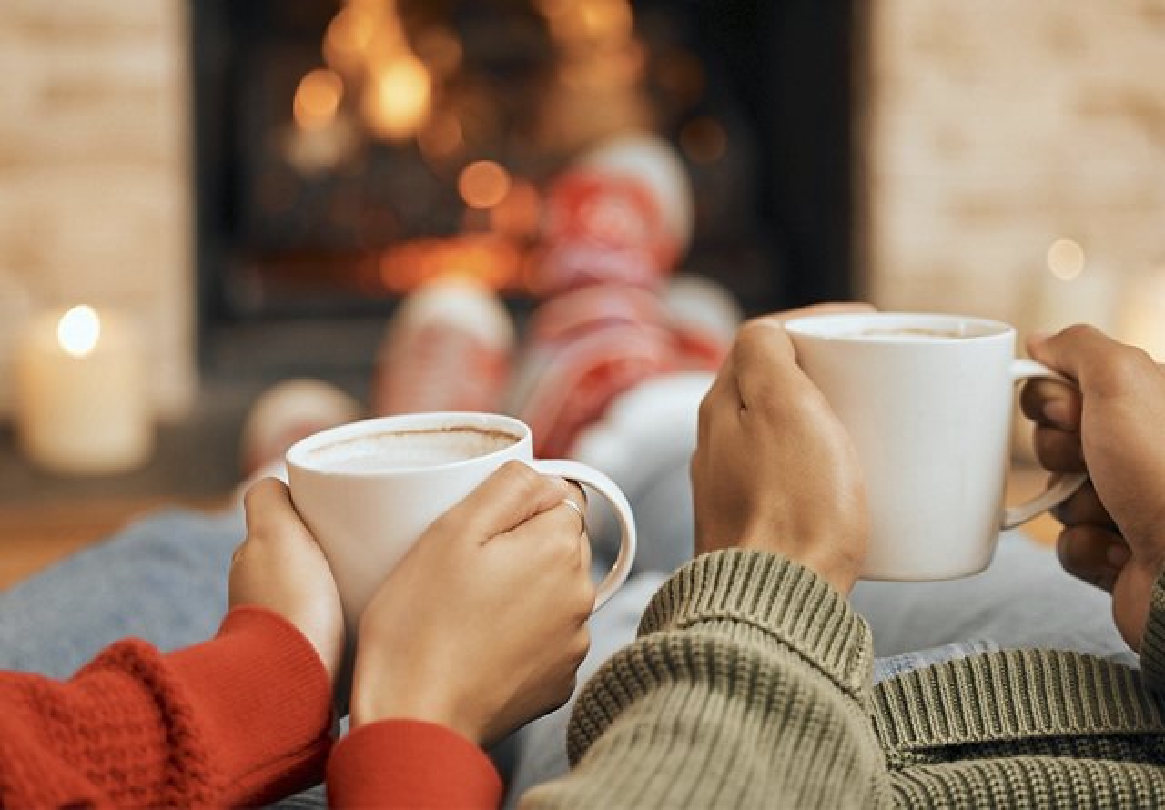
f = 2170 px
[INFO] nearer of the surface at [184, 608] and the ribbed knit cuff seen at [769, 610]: the ribbed knit cuff seen at [769, 610]
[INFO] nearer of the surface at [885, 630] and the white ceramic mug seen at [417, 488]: the white ceramic mug seen at [417, 488]
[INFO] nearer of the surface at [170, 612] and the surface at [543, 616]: the surface at [543, 616]
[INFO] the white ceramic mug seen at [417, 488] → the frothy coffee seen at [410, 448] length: 2.2 in
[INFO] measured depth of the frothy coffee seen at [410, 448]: 31.4 in
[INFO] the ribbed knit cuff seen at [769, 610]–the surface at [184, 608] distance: 14.1 in
